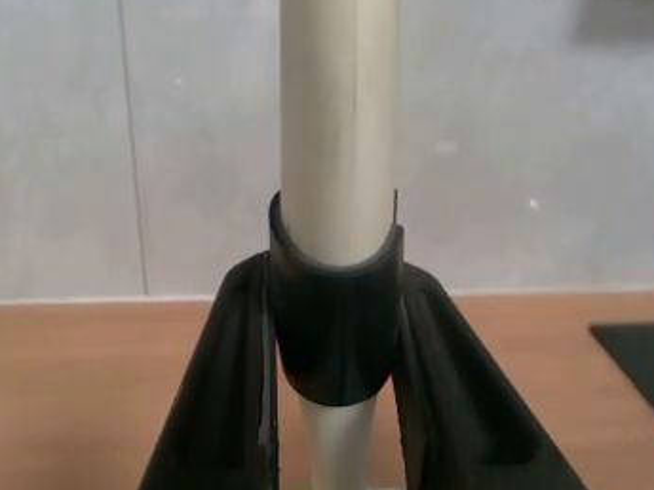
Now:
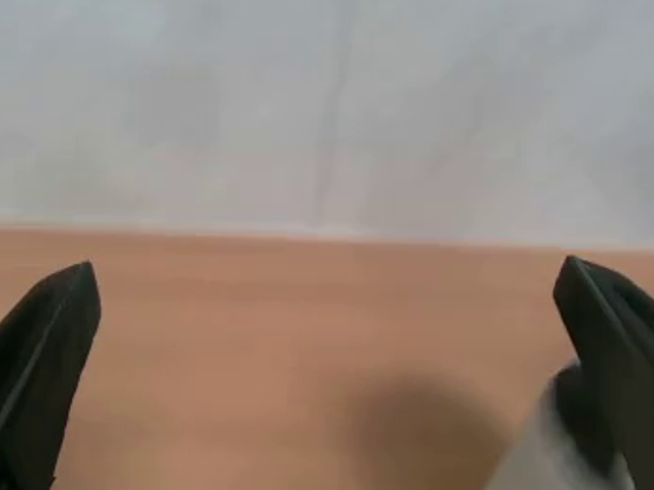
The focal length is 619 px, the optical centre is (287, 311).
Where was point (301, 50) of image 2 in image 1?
[75, 80]
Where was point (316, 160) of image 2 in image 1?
[127, 209]
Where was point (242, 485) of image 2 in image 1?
out of view
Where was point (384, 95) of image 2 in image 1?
[192, 129]
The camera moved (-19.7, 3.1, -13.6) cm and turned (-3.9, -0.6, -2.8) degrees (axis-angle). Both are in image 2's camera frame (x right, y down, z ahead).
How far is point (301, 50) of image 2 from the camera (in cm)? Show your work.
Same point in image 1: (75, 80)
Lens distortion: small
Without the rotation = (75, 80) rotated by (3.9, 0.6, 2.8) degrees = (89, 21)
Disparity in x = 89 − 301 = -212 px
Pixels from centre = 89 − 287 = -198 px
Depth = (focal length × move right − pixels from centre × move ahead) / disparity = (619 × (-19.7) − (-198) × (-13.6)) / (-212) = (-12194.3 − 2692.8) / (-212) = -14887.1 / (-212) = 70.2 cm
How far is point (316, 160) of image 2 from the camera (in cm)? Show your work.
Same point in image 1: (127, 209)
Lens distortion: small
Without the rotation = (127, 209) rotated by (3.9, 0.6, 2.8) degrees = (138, 158)
Disparity in x = 138 − 316 = -178 px
Pixels from centre = 138 − 287 = -149 px
Depth = (focal length × move right − pixels from centre × move ahead) / disparity = (619 × (-19.7) − (-149) × (-13.6)) / (-178) = (-12194.3 − 2026.4) / (-178) = -14220.7 / (-178) = 79.9 cm
